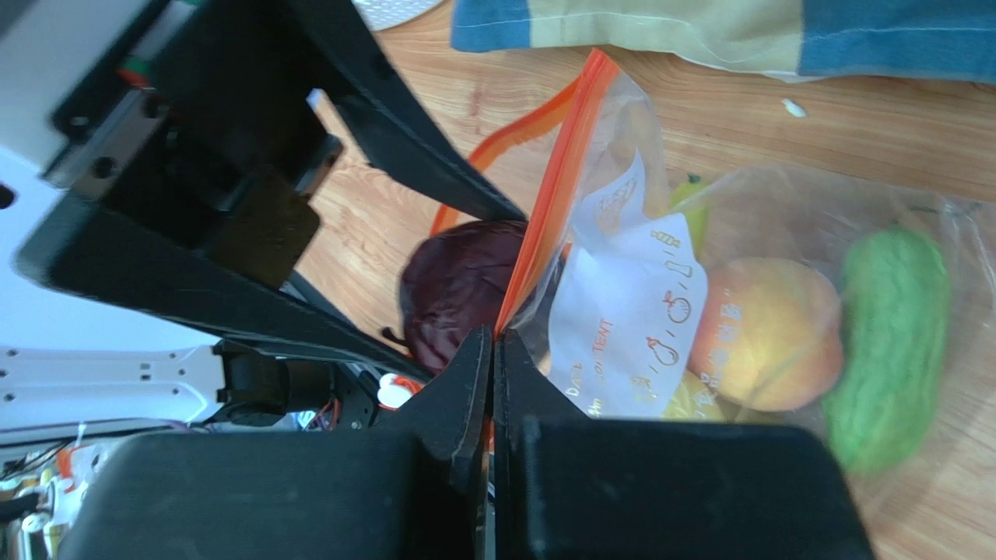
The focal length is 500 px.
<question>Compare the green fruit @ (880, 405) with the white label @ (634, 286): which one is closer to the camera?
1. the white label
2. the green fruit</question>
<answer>1.</answer>
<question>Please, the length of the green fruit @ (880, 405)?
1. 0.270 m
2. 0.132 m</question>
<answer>2.</answer>
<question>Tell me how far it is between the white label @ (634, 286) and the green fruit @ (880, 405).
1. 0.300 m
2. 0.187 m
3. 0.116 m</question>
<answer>2.</answer>
